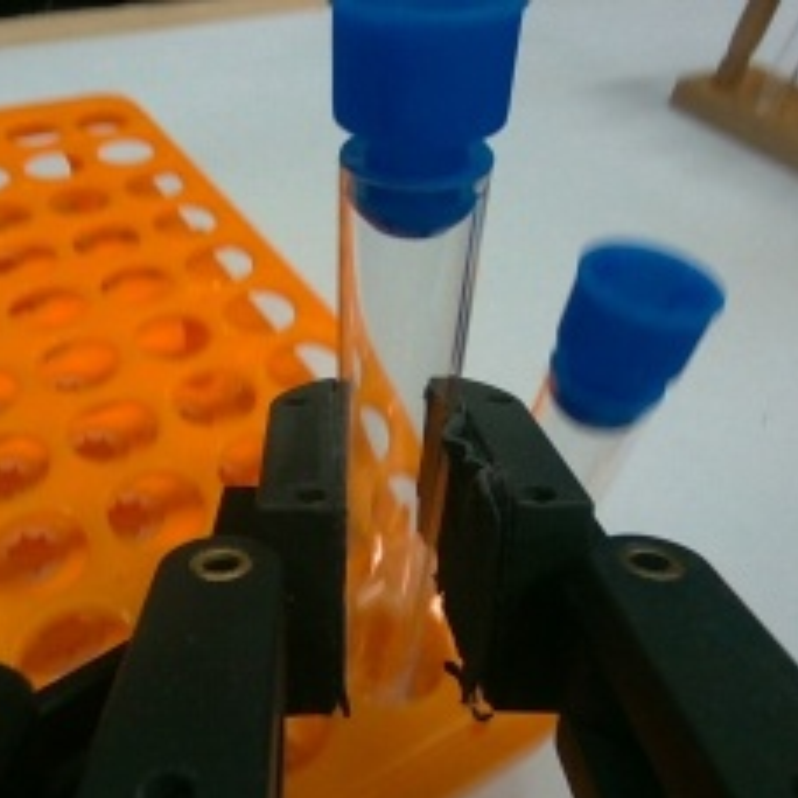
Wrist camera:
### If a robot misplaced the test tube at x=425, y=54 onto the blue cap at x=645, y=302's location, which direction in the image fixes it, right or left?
left

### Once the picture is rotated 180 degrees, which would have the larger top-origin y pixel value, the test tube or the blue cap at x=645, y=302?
the test tube

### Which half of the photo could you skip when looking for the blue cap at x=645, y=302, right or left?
left

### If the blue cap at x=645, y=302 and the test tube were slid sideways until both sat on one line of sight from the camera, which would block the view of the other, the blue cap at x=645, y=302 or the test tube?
the test tube

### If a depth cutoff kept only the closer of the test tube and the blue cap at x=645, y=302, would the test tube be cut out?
no

